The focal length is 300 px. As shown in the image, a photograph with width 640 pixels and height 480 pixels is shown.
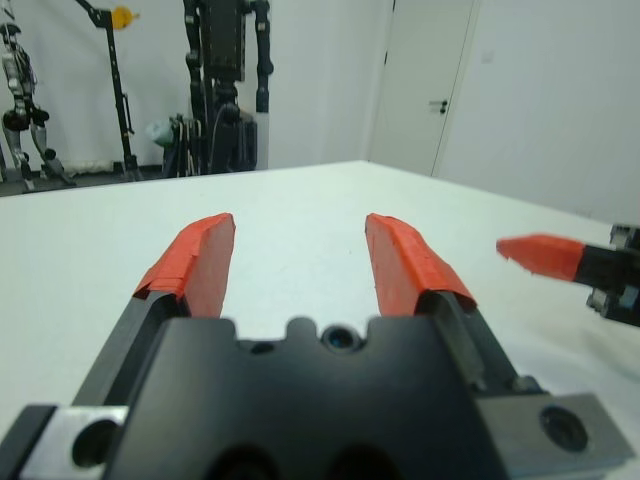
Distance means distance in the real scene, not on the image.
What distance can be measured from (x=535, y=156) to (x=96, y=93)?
3650mm

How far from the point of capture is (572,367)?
25.4 centimetres

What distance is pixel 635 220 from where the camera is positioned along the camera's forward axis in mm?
1739

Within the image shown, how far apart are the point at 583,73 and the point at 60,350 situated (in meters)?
2.853

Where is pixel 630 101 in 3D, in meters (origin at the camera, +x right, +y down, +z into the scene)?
(1.955, -0.888, 1.681)

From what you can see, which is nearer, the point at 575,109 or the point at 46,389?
the point at 46,389

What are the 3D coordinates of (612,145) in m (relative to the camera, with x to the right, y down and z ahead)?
(1.926, -0.653, 1.793)

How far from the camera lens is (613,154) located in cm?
179.7

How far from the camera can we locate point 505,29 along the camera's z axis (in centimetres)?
221.4

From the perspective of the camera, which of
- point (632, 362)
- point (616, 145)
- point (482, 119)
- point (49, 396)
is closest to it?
point (49, 396)

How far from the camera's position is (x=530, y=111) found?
2.156 metres

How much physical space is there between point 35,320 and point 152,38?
329.9cm

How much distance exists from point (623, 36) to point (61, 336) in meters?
2.875

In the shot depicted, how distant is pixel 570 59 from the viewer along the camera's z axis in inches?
75.13

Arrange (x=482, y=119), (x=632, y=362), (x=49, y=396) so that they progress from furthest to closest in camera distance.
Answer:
(x=482, y=119) → (x=632, y=362) → (x=49, y=396)

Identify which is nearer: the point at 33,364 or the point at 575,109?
the point at 33,364

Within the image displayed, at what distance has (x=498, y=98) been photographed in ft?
7.646

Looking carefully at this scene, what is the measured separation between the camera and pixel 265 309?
0.304m

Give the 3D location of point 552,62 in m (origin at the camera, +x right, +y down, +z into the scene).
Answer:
(1.717, -1.287, 1.995)

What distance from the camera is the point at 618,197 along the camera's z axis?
1800 millimetres

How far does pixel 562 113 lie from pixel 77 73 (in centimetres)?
379.9

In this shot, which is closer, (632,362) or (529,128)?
(632,362)

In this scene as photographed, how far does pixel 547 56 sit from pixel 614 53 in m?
0.398
